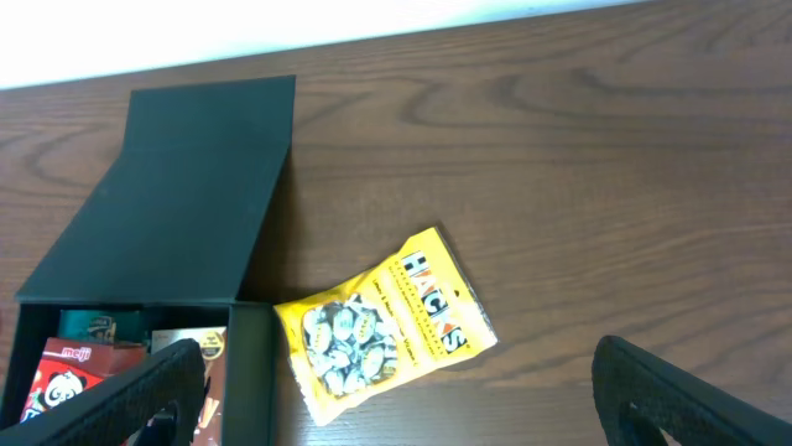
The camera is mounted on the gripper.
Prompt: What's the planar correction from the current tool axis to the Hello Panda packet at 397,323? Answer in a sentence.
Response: The sideways and vertical offset from the gripper's axis to the Hello Panda packet at 397,323 is 0.3 centimetres right and 14.7 centimetres down.

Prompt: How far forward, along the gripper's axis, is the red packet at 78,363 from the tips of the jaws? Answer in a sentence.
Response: Counting only the direction the gripper points, the red packet at 78,363 is ahead of the jaw tips by 16.0 centimetres.

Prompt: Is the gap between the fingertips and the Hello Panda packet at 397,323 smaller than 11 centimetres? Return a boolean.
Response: False

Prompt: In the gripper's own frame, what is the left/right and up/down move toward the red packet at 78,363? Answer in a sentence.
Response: Aligning the claw with the red packet at 78,363 in gripper coordinates takes 24.3 centimetres left and 15.6 centimetres down.

